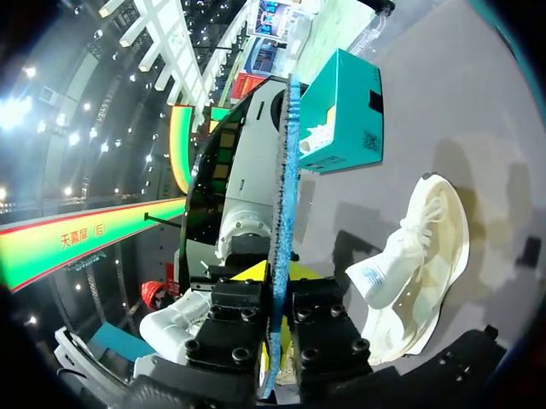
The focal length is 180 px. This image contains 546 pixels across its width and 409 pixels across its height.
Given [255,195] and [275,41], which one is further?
[275,41]

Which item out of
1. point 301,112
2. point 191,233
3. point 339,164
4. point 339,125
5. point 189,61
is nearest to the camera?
point 339,125

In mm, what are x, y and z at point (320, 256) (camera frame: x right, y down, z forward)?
(150, 206, 587)

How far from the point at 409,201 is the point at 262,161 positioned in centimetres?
243.6

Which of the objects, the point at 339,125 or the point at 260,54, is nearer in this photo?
the point at 339,125

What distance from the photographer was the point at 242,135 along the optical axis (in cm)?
254.6

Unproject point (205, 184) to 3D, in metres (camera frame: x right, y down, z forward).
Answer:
(-1.054, -0.173, 2.522)

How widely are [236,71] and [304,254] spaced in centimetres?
802.5

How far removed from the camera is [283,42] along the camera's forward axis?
17.002 feet

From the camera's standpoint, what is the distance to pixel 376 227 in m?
0.351

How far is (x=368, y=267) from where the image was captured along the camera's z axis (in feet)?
0.527

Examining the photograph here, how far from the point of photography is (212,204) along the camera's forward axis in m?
2.550

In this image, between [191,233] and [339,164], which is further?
[191,233]

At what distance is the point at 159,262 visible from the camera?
5381 mm

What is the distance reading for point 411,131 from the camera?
27.2cm

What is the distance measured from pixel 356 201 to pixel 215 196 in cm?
237.7

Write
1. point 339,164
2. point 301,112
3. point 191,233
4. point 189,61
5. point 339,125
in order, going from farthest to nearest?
point 189,61 > point 191,233 > point 301,112 > point 339,164 > point 339,125

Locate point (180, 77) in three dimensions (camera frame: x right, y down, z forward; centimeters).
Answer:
(-378.5, -468.6, 522.6)

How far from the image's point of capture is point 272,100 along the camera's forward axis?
8.568 ft

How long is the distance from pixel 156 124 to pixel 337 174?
6.881 meters

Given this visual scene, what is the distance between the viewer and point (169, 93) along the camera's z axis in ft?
17.093

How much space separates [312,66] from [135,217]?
7.020 m

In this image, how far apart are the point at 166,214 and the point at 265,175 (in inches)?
205.70
